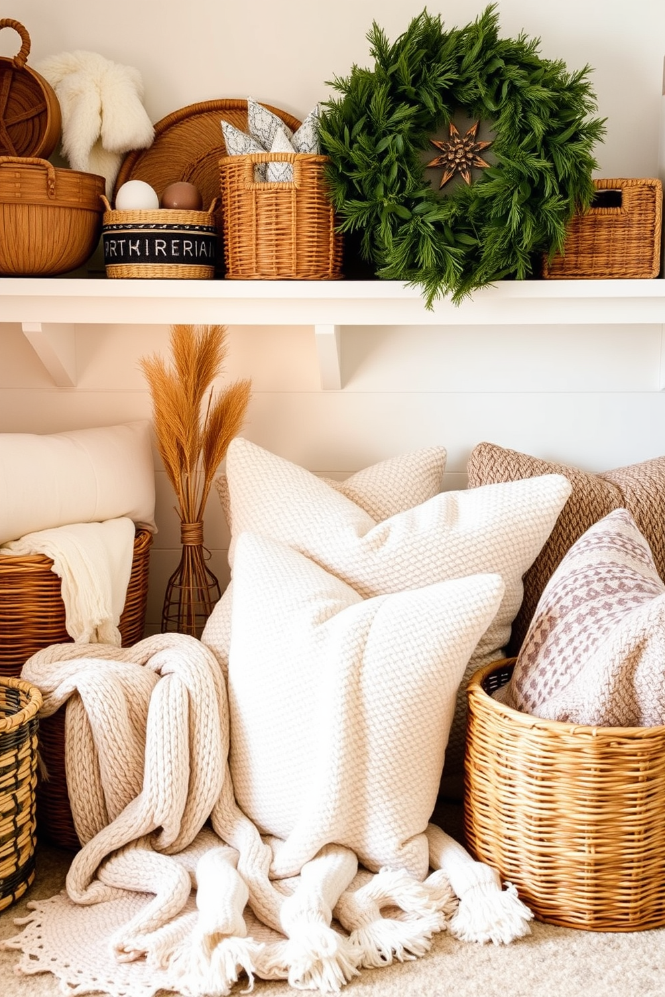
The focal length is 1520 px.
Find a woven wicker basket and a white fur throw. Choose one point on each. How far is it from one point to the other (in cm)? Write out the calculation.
Woven wicker basket: at (278, 220), depth ≈ 239.4 cm
White fur throw: at (98, 112), depth ≈ 248.7 cm
Difference in the image plane ≈ 35.6 cm
Depth difference = 248.7 − 239.4 = 9.3 cm
Total distance = √(difference in the image plane² + depth difference²) = √(35.6² + 9.3²) = 36.8 cm
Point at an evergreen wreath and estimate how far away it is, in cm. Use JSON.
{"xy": [499, 189], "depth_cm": 231.7}
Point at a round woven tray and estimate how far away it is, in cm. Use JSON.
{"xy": [190, 147], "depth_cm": 256.8}
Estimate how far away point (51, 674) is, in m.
2.205
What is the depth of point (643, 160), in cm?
254.5
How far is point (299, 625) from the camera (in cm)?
214.4
